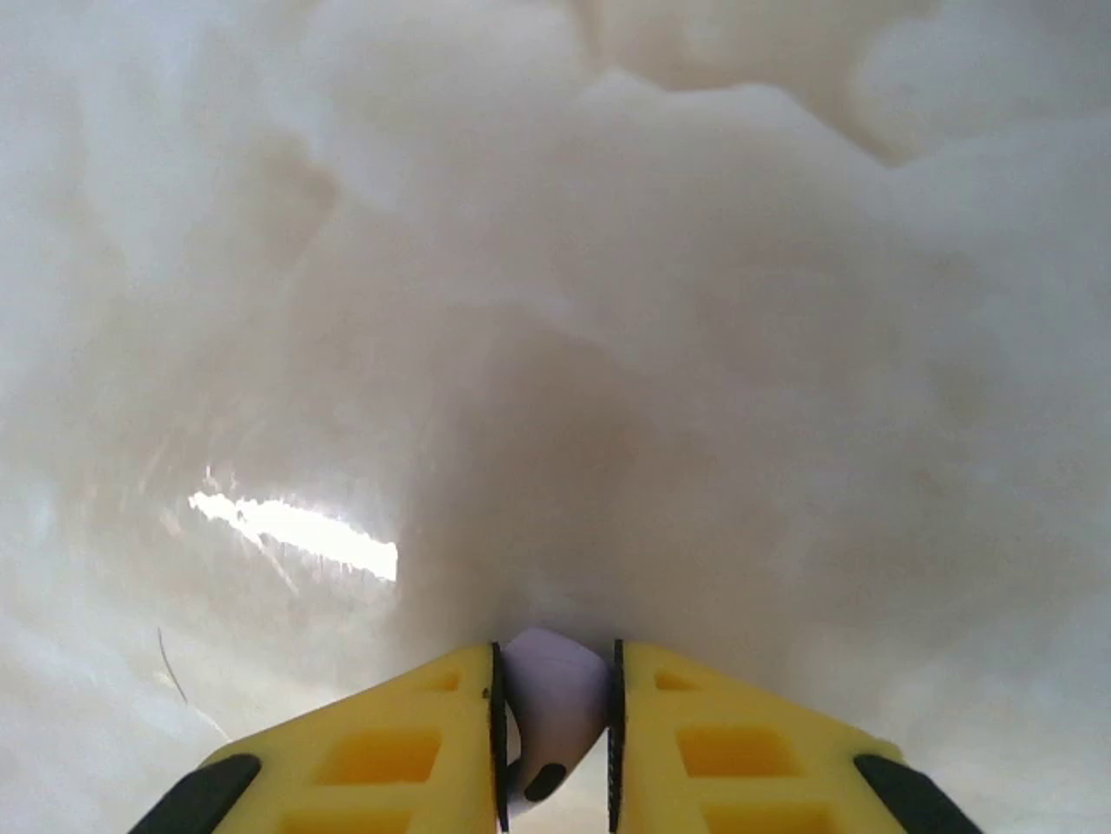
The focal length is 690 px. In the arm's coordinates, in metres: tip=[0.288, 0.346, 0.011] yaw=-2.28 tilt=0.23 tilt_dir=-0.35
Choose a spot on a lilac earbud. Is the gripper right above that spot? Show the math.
Lilac earbud: pixel (554, 704)
Going straight down, the gripper lands at: (560, 682)
Offset right in the image ≈ 0.000 m
Offset up in the image ≈ 0.000 m
Image right, in the arm's axes = (cos(yaw), sin(yaw)) = (cos(-2.28), sin(-2.28)) = (-0.651, -0.759)
Image up, in the arm's axes = (-sin(yaw), cos(yaw)) = (0.759, -0.651)
Move = offset right × image right + offset up × image up = 0.000 × (-0.651, -0.759) + 0.000 × (0.759, -0.651) = (0.000, 0.000) m
Goal = tip + move = (0.288, 0.346) + (0.000, 0.000) = (0.288, 0.346) m
Length of the move = √(0.000² + 0.000²) = 0.000 m
Lined up (within 0.02 m)? 0.000 < 0.02, so yes
